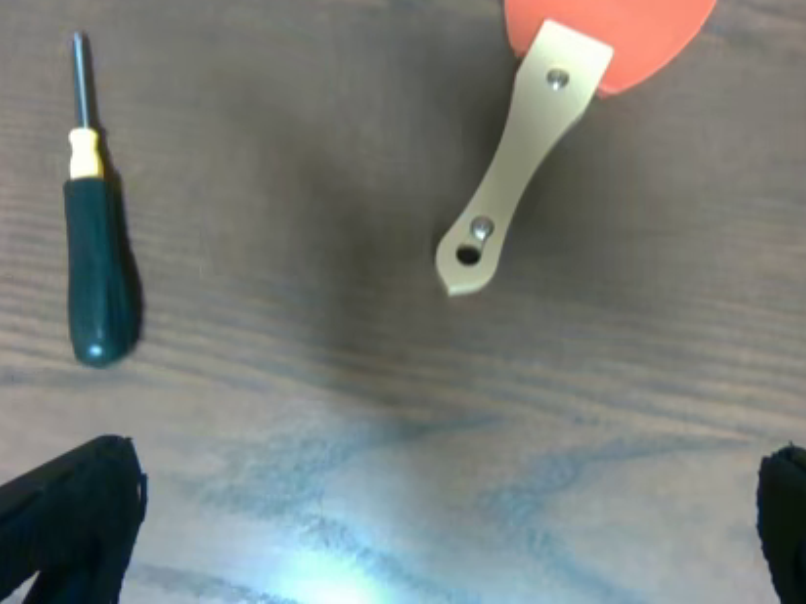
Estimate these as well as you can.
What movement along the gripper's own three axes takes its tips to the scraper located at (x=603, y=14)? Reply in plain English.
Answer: Reaching the scraper located at (x=603, y=14) means the fingers travel 68 millimetres right, 43 millimetres up and 237 millimetres forward.
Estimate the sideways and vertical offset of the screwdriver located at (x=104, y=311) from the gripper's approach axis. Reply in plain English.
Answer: In the gripper's own frame, pointing the fingers straight at the screwdriver located at (x=104, y=311) calls for a shift of 134 millimetres left and 55 millimetres down.
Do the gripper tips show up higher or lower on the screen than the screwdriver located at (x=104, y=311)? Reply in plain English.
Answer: The gripper tips are lower in the frame.
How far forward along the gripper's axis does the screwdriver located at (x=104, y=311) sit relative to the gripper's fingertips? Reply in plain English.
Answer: In the gripper's forward direction, the gap from the tips to the screwdriver located at (x=104, y=311) measures 136 millimetres.
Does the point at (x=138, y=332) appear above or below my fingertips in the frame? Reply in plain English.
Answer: The point at (x=138, y=332) appears above the fingertips in the frame.
